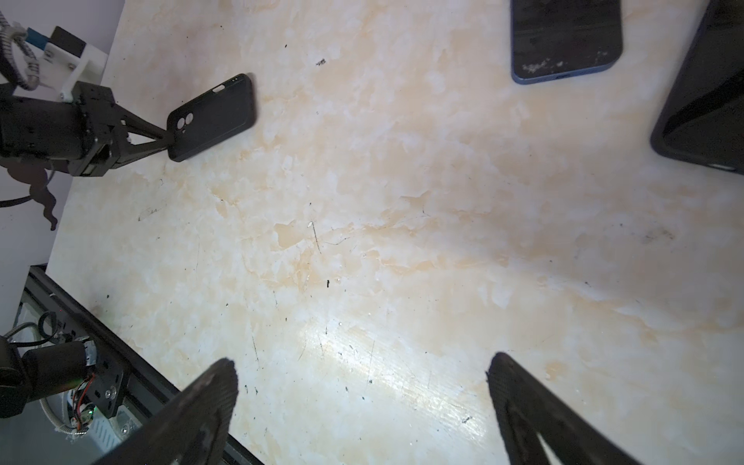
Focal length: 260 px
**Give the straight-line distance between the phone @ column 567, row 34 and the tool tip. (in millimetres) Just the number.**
271

